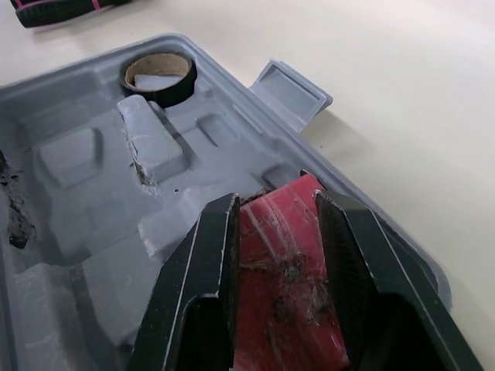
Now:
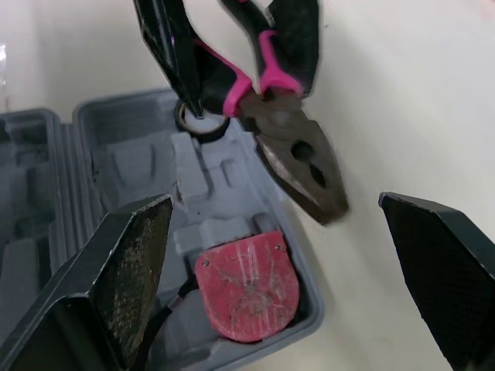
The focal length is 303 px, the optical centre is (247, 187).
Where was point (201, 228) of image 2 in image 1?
[181, 203]
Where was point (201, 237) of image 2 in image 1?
[183, 216]
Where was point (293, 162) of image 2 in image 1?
moved
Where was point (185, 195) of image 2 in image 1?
[147, 167]
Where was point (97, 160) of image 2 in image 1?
[18, 164]
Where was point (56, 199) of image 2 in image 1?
out of view
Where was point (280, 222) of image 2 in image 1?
[306, 162]
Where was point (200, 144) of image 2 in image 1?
[162, 107]
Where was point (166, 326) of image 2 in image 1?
out of view
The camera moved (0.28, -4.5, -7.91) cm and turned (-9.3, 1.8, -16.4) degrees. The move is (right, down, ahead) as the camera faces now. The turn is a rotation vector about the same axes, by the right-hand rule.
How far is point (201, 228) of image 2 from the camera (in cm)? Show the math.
In image 1: (181, 203)
Lens distortion: small
Without the rotation = (181, 203) rotated by (9.3, -1.8, 16.4) degrees = (176, 133)
Parallax in y = 133 - 228 = -95 px
Pixels from centre = 133 - 187 = -54 px
Depth = (focal length * move down - pixels from centre * move ahead) / parallax = (303 * (-4.5) - (-54) * (-7.91)) / (-95) = (-1363.5 - 427.14) / (-95) = -1790.64 / (-95) = 18.8 cm
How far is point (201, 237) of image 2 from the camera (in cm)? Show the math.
In image 1: (183, 216)
Lens distortion: small
Without the rotation = (183, 216) rotated by (9.3, -1.8, 16.4) degrees = (174, 147)
Parallax in y = 147 - 237 = -90 px
Pixels from centre = 147 - 187 = -40 px
Depth = (focal length * move down - pixels from centre * move ahead) / parallax = (303 * (-4.5) - (-40) * (-7.91)) / (-90) = (-1363.5 - 316.4) / (-90) = -1679.9 / (-90) = 18.7 cm
